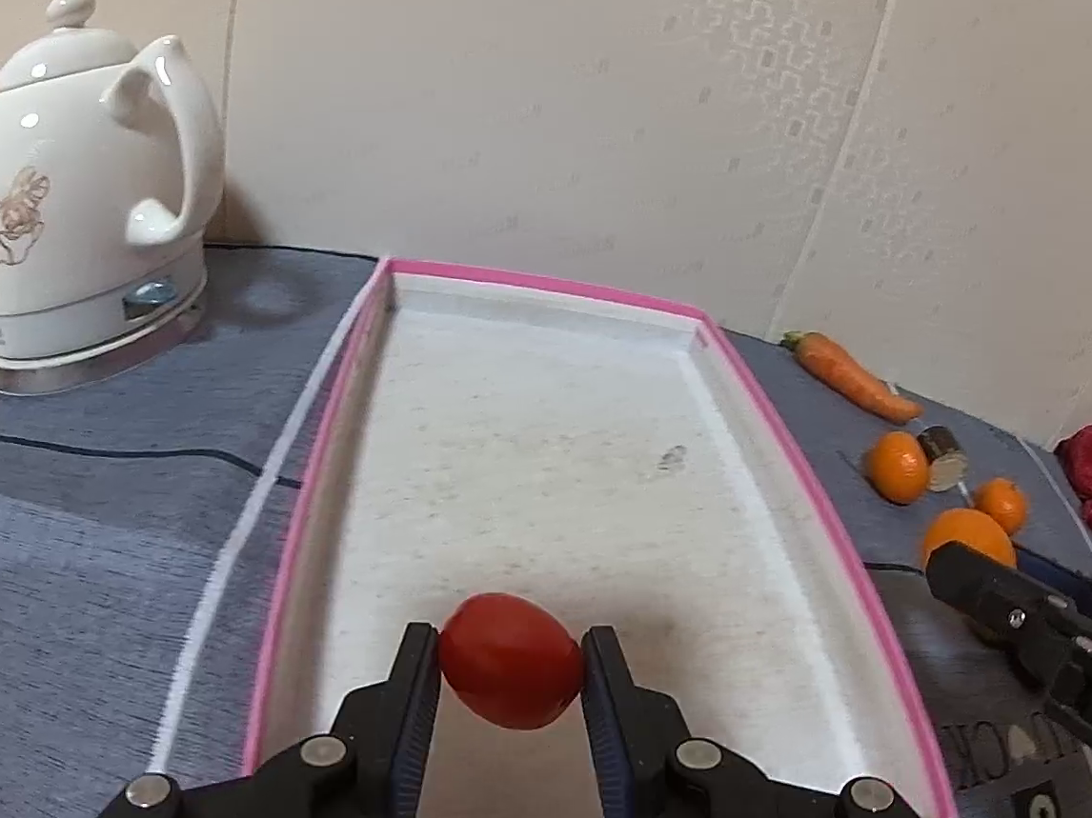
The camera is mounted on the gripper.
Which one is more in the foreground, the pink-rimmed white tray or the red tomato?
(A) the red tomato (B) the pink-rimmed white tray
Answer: A
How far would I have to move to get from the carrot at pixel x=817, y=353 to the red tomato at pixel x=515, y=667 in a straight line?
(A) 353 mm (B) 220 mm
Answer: A
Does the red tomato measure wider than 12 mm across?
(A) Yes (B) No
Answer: A
